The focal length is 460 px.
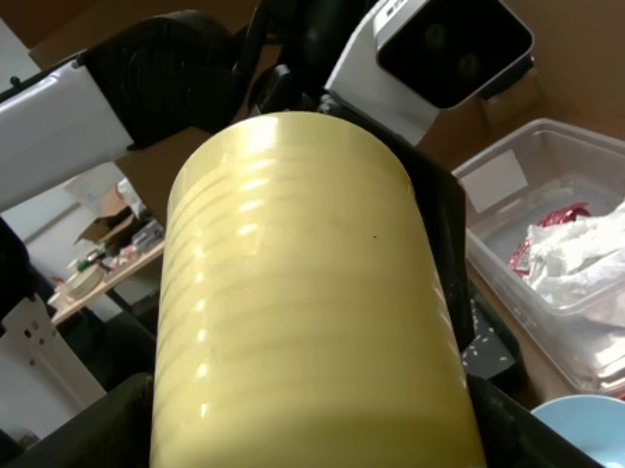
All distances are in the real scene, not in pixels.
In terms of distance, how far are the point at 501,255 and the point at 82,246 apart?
2.187 m

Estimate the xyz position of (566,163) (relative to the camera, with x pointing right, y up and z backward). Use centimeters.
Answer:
(34.4, 9.5, -61.8)

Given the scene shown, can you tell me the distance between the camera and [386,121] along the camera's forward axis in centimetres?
19.0

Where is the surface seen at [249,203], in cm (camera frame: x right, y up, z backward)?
(-1.3, 0.6, -9.3)

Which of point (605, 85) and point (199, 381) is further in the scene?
point (605, 85)

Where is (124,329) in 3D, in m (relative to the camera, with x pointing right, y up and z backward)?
(-0.943, -0.480, -2.278)

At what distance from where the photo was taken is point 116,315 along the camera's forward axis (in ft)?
7.623

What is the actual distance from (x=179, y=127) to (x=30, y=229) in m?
2.372

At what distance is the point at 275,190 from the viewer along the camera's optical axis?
9.4cm

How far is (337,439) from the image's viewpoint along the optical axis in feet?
0.215

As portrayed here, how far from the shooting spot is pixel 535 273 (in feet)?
1.657

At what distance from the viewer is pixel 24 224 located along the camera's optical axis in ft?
7.236

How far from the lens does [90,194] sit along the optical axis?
7.033 feet

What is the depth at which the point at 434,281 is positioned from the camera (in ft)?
0.325

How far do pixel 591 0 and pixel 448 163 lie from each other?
14.84 inches

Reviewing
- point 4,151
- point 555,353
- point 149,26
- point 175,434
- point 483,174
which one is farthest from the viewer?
point 483,174

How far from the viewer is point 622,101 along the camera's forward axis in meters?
0.661

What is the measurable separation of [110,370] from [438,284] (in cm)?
231.8

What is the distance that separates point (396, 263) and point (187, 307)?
0.133 ft

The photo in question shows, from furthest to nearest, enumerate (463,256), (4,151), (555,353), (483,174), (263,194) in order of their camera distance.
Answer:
(483,174) > (555,353) > (4,151) > (463,256) > (263,194)

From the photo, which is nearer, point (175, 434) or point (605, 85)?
point (175, 434)

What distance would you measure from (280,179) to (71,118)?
0.678 feet

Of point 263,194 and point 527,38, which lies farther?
point 527,38
